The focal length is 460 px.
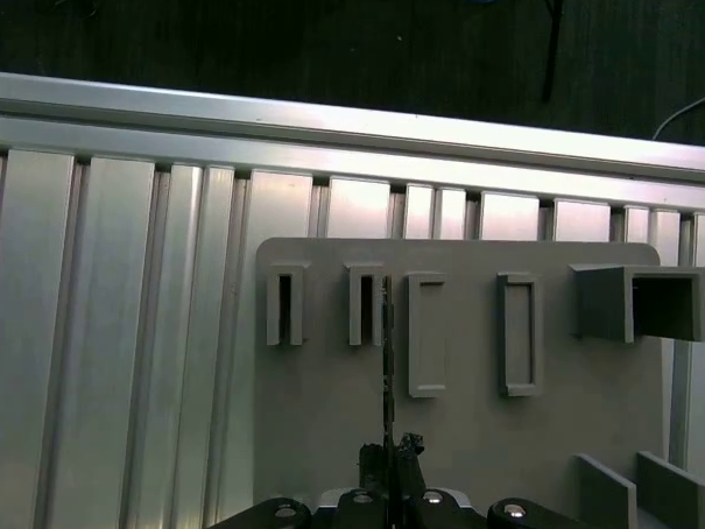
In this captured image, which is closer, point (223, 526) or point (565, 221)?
point (223, 526)

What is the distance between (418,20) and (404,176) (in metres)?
1.030

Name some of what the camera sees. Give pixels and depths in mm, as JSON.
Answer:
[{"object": "plate", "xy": [325, 414], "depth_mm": 223}]

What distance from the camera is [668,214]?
0.246m

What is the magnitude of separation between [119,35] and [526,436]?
3.944 ft

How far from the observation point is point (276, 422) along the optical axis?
222 mm

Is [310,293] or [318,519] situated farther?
[310,293]

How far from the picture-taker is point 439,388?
21.5 centimetres

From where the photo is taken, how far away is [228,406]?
0.742 feet

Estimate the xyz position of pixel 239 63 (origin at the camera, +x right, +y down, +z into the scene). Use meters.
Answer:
(-0.260, -0.463, 1.065)

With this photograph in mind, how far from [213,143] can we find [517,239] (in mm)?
163

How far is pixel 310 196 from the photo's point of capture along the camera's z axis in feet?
0.770

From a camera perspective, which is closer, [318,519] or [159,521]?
[318,519]

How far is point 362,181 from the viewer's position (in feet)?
0.779

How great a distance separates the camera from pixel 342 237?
23.3cm

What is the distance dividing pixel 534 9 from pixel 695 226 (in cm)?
110.5

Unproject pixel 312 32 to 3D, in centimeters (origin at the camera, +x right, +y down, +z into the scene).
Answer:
(-9.2, -54.5, 108.3)

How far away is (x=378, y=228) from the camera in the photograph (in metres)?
0.235
